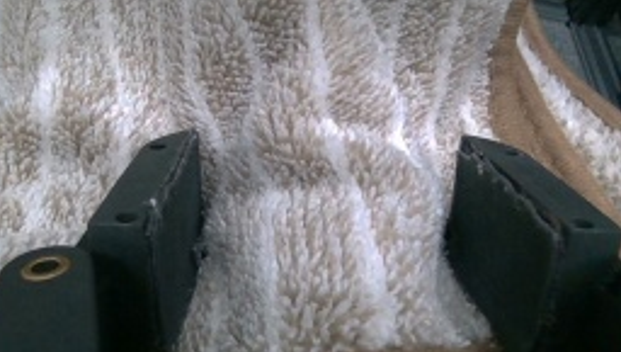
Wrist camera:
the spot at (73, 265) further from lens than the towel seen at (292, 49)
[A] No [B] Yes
A
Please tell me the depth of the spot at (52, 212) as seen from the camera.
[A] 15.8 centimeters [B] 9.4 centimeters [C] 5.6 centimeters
B
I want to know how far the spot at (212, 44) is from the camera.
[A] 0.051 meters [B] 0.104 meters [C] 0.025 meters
B
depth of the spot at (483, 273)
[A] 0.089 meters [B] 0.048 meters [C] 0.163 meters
A
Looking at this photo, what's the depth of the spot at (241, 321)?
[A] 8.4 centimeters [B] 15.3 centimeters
A
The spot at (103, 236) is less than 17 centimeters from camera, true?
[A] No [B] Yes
B
